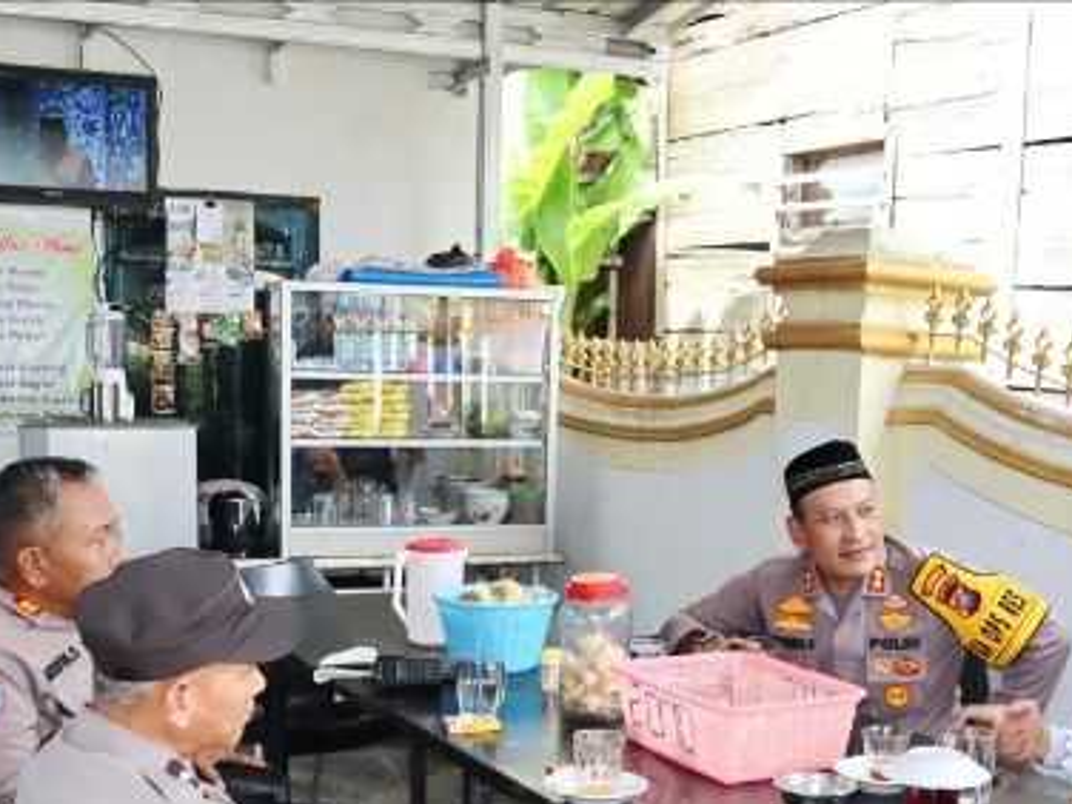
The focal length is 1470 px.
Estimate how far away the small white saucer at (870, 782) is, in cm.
240.6
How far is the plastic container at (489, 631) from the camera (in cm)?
313.5
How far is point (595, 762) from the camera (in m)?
2.344
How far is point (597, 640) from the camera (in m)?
2.834
